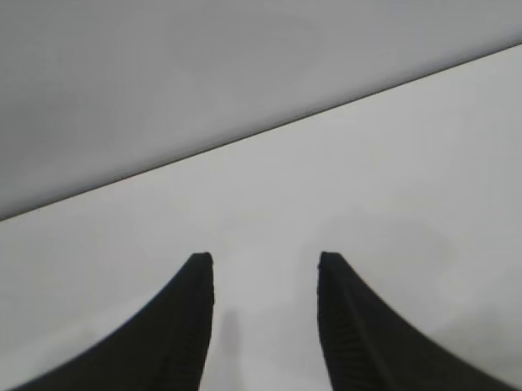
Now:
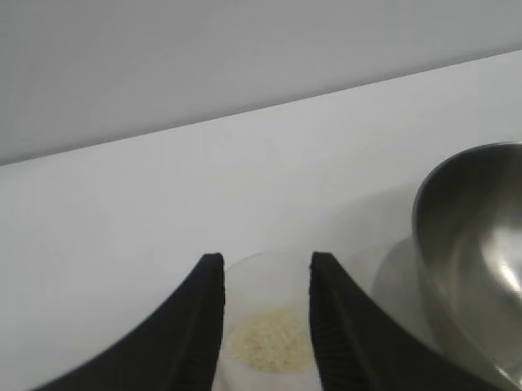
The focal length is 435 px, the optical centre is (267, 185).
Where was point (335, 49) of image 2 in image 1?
[346, 57]
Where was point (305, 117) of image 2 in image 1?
[294, 163]
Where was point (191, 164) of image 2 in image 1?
[125, 276]
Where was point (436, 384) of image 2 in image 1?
on the gripper
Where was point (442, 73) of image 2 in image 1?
[475, 72]
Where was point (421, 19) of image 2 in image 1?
[474, 8]
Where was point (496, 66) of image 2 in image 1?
out of view
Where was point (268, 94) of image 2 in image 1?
[239, 121]
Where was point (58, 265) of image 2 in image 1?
out of view
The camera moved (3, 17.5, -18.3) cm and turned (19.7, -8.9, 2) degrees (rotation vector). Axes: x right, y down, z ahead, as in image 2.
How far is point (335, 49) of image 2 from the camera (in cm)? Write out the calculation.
Same point in image 1: (346, 57)
Lens distortion: small
Without the rotation = (346, 57) rotated by (-19.7, 8.9, -2) degrees = (412, 205)
Parallax in y = 205 − 49 = 156 px
Pixels from centre = 205 − 185 = 20 px
Depth = (focal length × move down − pixels from centre × move ahead) / parallax = (435 × 17.5 − 20 × (-18.3)) / 156 = (7612.5 − (-366)) / 156 = 7978.5 / 156 = 51.1 cm
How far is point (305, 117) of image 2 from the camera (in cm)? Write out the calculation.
Same point in image 1: (294, 163)
Lens distortion: small
Without the rotation = (294, 163) rotated by (-19.7, 8.9, -2) degrees = (368, 316)
Parallax in y = 316 − 117 = 199 px
Pixels from centre = 316 − 185 = 131 px
Depth = (focal length × move down − pixels from centre × move ahead) / parallax = (435 × 17.5 − 131 × (-18.3)) / 199 = (7612.5 − (-2397.3)) / 199 = 10009.8 / 199 = 50.3 cm
